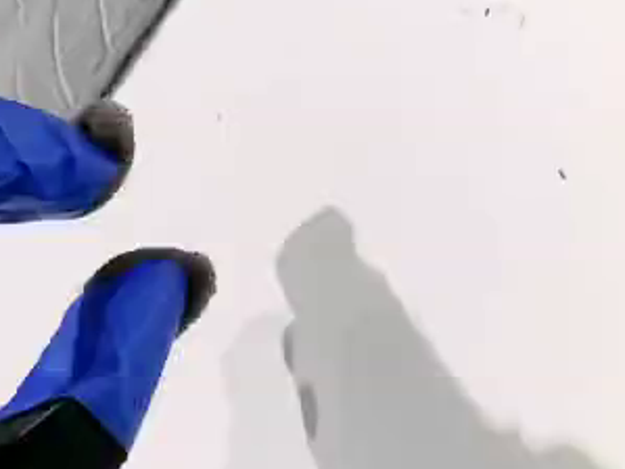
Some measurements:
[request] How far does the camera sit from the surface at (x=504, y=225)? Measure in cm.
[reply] 12.2
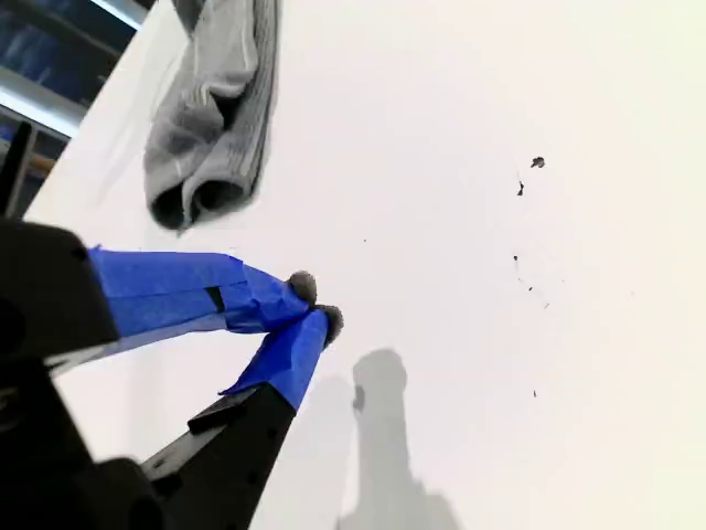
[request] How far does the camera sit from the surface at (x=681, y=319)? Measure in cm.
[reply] 10.4
